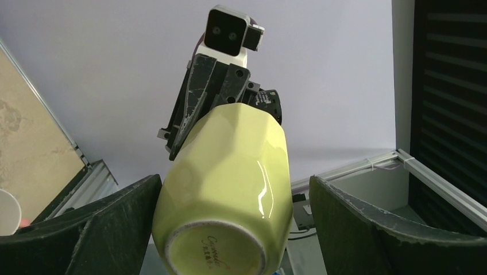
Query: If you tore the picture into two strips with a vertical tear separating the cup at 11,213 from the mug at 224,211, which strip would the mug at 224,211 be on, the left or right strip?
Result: right
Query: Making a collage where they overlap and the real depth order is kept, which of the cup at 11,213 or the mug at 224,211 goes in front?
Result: the mug
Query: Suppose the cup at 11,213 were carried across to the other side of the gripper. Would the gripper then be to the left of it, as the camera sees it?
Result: yes
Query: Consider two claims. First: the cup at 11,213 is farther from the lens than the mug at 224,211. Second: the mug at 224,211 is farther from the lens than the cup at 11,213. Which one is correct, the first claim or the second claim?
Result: the first claim
